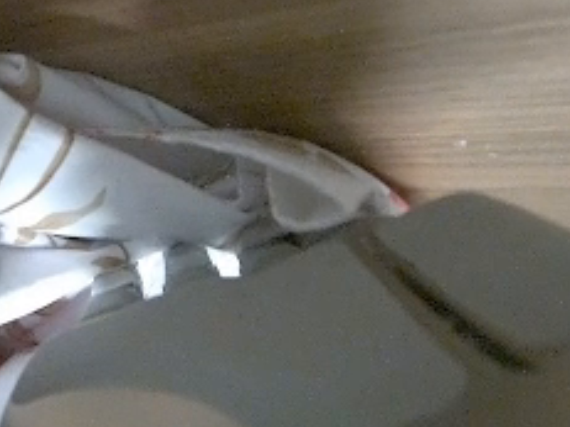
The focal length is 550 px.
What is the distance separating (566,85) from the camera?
15.8 cm

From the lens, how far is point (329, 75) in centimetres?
15.5

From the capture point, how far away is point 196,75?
0.154m

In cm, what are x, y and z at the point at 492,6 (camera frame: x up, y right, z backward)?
(4.0, 4.0, -13.0)

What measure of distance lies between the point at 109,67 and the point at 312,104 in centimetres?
6.0

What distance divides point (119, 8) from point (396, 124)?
89 mm

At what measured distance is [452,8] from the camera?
130mm

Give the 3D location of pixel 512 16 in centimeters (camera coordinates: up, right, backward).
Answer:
(3.9, 4.5, -13.3)

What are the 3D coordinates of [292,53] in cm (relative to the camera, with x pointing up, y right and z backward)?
(3.8, 0.1, -14.5)

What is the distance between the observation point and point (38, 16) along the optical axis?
0.128 m

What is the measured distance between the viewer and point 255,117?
0.584 feet

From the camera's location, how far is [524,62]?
0.149 meters

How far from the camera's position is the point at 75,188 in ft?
0.394

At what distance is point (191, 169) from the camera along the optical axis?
14.4 centimetres
